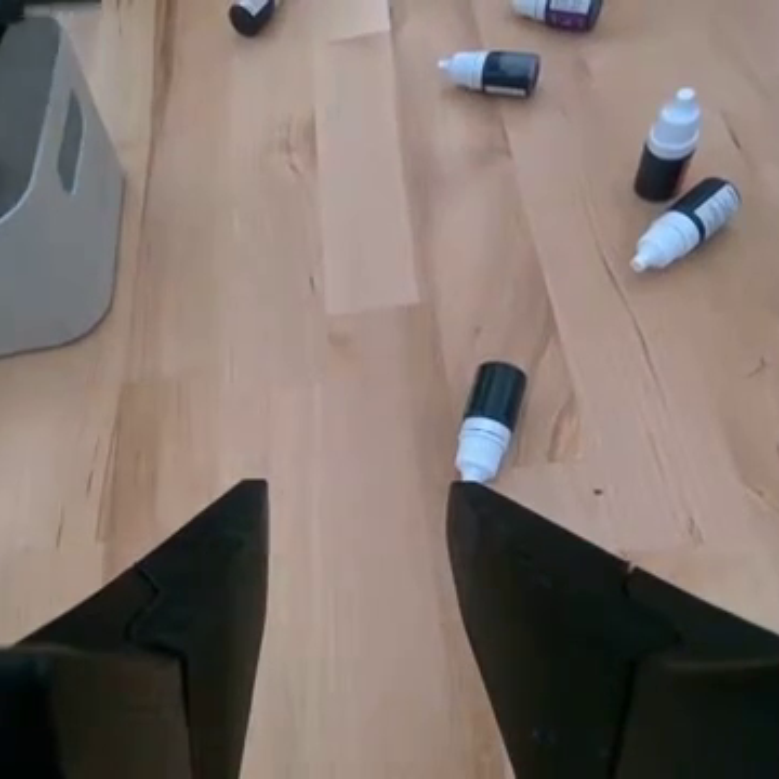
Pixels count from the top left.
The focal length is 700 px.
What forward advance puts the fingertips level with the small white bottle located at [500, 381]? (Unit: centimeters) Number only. 14.5
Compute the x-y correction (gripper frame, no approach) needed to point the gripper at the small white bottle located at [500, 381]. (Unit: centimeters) right 6.3 / down 2.7
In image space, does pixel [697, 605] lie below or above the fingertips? below
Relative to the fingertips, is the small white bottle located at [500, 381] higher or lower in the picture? higher
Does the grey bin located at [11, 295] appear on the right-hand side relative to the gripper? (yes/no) no
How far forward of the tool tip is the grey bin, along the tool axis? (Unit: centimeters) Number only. 18.8
